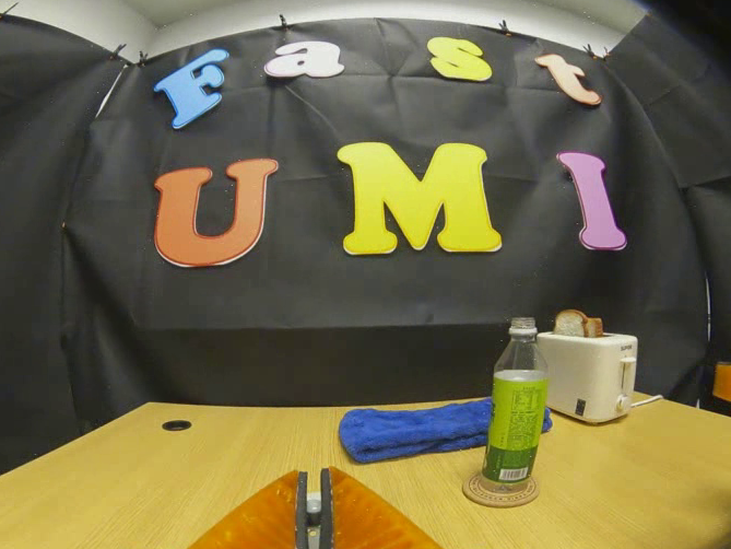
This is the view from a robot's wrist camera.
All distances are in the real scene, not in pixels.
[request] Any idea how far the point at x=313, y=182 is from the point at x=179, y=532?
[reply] 29.2 inches
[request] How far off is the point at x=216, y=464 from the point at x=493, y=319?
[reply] 22.9 inches
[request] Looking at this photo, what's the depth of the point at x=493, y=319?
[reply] 26.7 inches
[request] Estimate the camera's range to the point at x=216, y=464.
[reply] 13.8 inches
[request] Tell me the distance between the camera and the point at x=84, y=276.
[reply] 26.3 inches
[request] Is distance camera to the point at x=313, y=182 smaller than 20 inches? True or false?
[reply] false
